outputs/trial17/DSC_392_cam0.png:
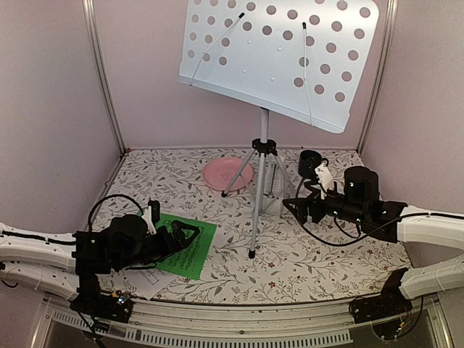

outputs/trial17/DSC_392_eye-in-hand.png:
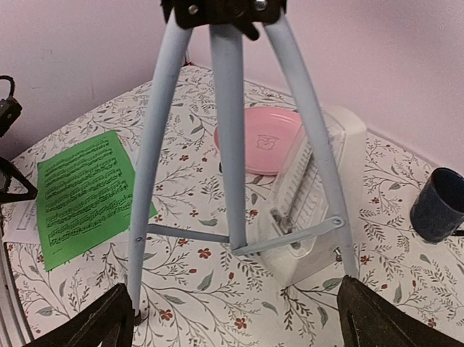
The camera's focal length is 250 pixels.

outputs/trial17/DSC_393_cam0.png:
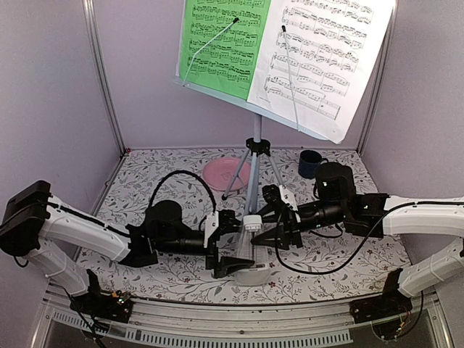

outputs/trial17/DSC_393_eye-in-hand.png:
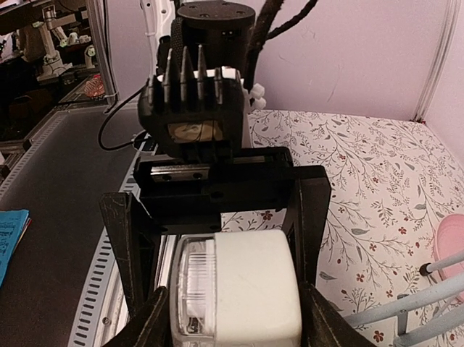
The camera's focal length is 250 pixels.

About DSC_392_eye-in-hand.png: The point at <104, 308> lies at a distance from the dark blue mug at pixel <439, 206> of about 369 mm.
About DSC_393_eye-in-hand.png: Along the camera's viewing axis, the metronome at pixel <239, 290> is 63 mm out.
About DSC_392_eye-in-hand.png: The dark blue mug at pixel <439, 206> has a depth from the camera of 250 mm.
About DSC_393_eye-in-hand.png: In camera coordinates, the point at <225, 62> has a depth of 158 mm.
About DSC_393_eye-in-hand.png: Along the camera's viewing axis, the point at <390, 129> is 603 mm out.
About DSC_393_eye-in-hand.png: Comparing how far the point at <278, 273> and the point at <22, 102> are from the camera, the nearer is the point at <278, 273>.
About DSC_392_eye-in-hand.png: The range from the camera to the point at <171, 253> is 312 mm.
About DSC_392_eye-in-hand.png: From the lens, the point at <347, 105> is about 526 mm away.
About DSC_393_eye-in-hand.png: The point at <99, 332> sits 243 mm from the camera.
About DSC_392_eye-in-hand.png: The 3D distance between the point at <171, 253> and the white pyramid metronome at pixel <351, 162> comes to 250 mm.
